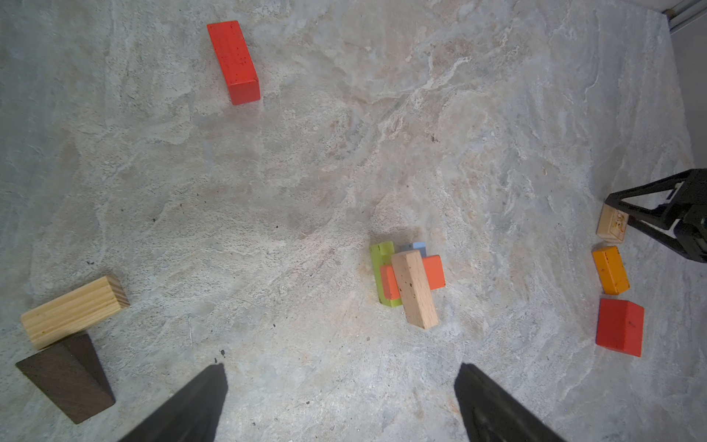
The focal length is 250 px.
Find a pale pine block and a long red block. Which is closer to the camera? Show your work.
Pale pine block: at (74, 311), depth ≈ 19.7 cm
Long red block: at (233, 61), depth ≈ 23.3 cm
Compare the depths: 19.7 < 23.3
Closer to the camera: pale pine block
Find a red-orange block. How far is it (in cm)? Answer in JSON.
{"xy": [433, 272], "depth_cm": 24.1}
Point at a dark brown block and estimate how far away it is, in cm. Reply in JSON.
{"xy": [69, 376], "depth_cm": 19.0}
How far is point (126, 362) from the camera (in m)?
0.213
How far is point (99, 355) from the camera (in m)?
0.209
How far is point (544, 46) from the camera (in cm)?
37.6
